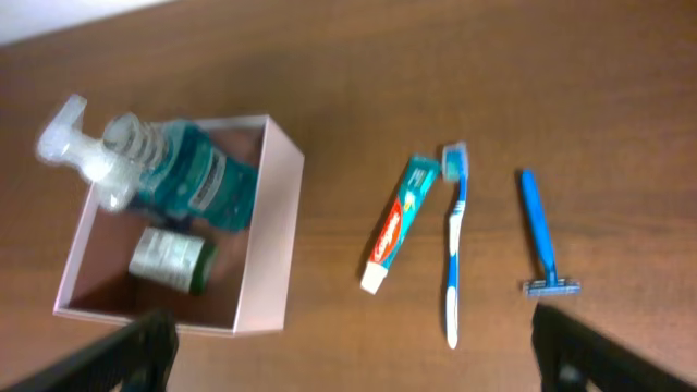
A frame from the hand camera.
Question: Which way should I push the mouthwash bottle at (156, 164) to get it farther from the toothpaste tube at (422, 173): left or right, from the camera's view?
Answer: left

Question: A guess about which side of the mouthwash bottle at (156, 164) the toothpaste tube at (422, 173) is on turned out correct. Which side was guessed, left or right?
Answer: right

Question: Camera's-eye view: which sideways move, left or right, would carry the gripper clear of the toothbrush at (455, 162)?
Answer: left

Question: Which direction, left or right, would the toothbrush at (455, 162) travel in this view if relocated farther from the gripper on the same side?
Answer: right

